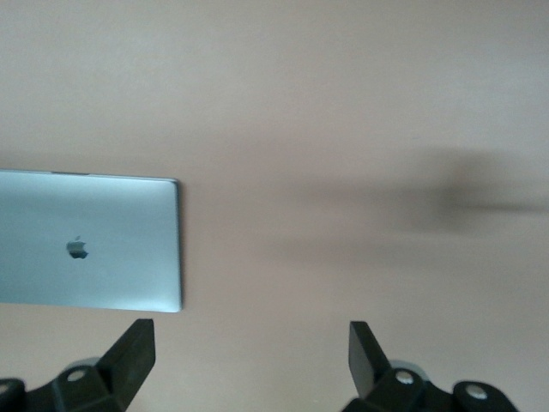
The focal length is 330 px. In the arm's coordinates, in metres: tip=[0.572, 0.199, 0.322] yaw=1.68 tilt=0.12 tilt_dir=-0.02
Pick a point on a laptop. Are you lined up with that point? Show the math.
Laptop: pixel (90, 240)
Going straight down, the gripper lands at: (270, 197)
Gap right in the picture ≈ -0.265 m
Gap up in the picture ≈ -0.062 m
Picture right, in the arm's axes = (cos(yaw), sin(yaw)) = (cos(1.68), sin(1.68)) = (-0.109, 0.994)
Picture up, in the arm's axes = (-sin(yaw), cos(yaw)) = (-0.994, -0.109)
Move = gap right * picture right + gap up * picture up = -0.265 * (-0.109, 0.994) + (-0.062) * (-0.994, -0.109) = (0.091, -0.257) m
Target = tip + move = (0.572, 0.199) + (0.091, -0.257) = (0.663, -0.058) m
Length of the move = sqrt(0.091^2 + (-0.257)^2) = 0.273 m
Lined up (within 0.02 m)? 0.273 >= 0.02, so no
